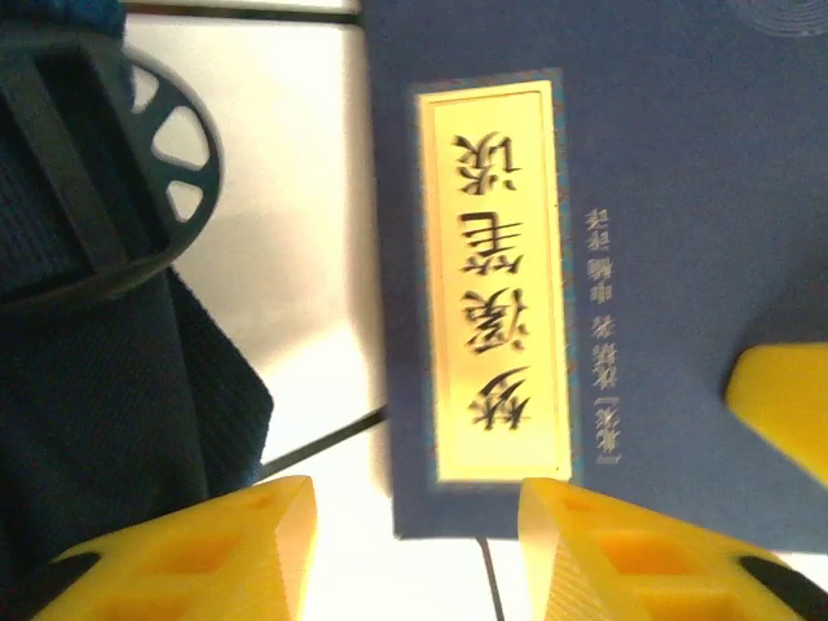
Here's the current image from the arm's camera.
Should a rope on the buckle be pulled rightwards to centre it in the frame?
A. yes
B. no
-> A. yes
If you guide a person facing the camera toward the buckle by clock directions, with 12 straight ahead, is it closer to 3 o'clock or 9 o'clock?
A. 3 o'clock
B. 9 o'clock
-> A. 3 o'clock
